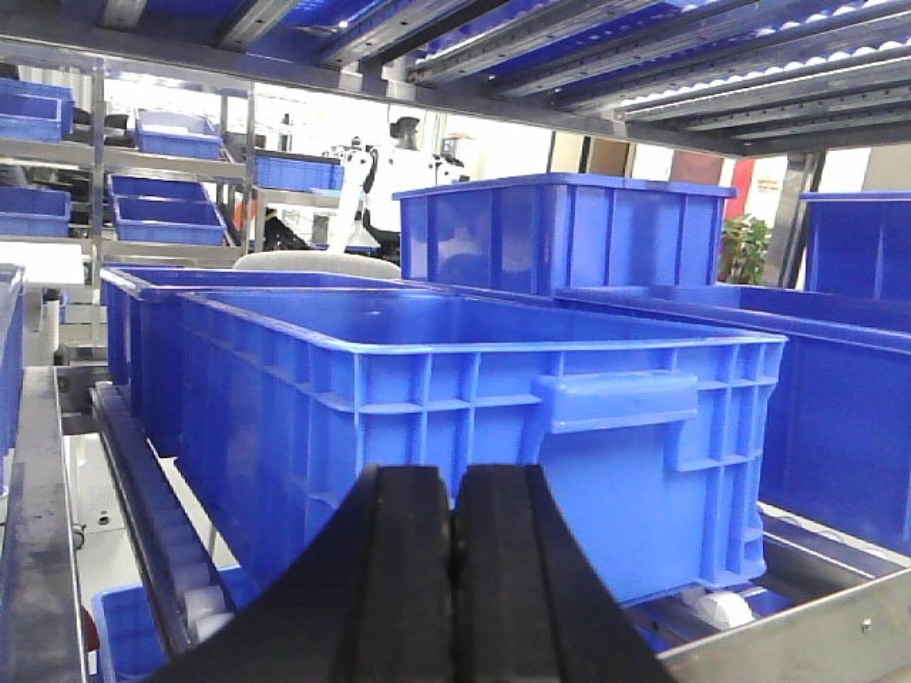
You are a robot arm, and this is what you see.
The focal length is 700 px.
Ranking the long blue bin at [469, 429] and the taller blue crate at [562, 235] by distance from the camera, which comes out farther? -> The taller blue crate.
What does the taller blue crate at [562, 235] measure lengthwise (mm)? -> 541 mm.
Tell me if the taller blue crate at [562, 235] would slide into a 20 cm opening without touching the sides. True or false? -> True.
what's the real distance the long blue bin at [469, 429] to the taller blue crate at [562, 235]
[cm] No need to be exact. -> 60 cm.
